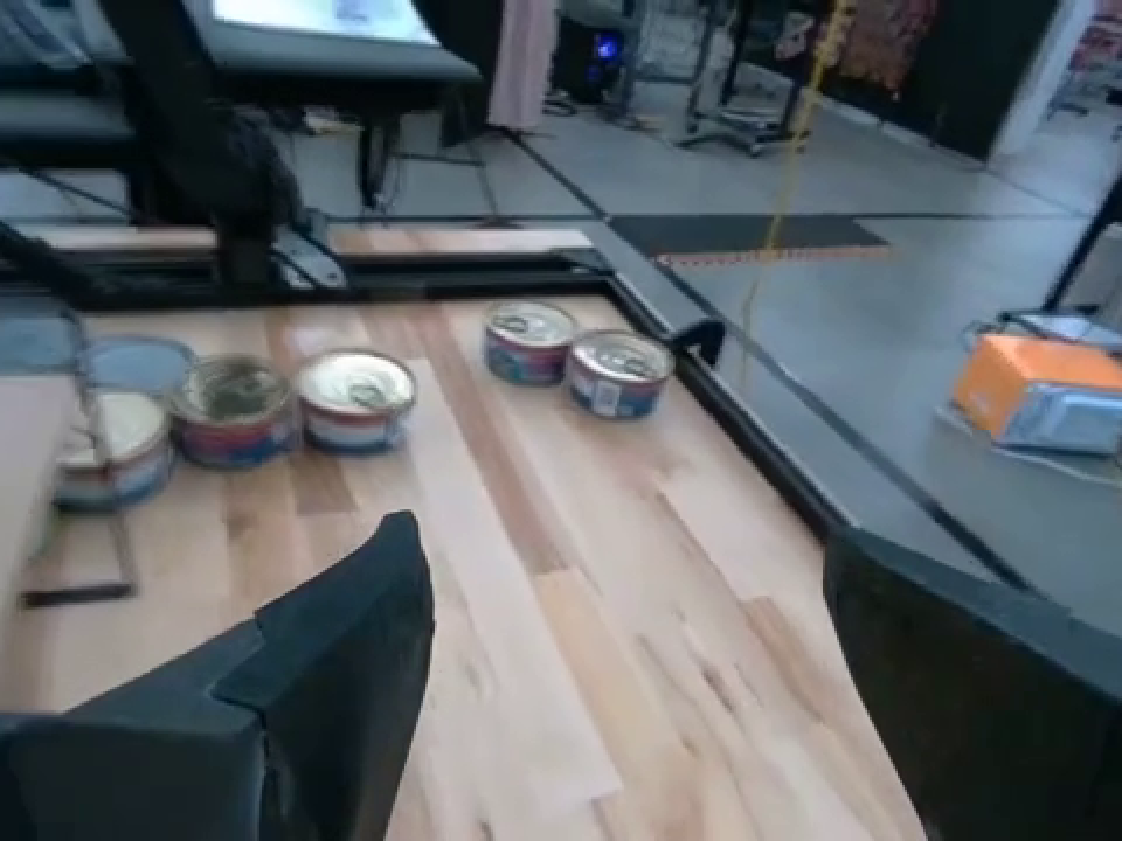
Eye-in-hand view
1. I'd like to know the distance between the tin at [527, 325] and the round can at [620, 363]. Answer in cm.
9.5 centimeters
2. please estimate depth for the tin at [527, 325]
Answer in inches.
26.9 inches
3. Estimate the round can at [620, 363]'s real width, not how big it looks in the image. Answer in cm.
8.6 centimeters
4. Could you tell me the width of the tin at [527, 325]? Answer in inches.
3.0 inches
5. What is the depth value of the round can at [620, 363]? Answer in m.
0.649 meters
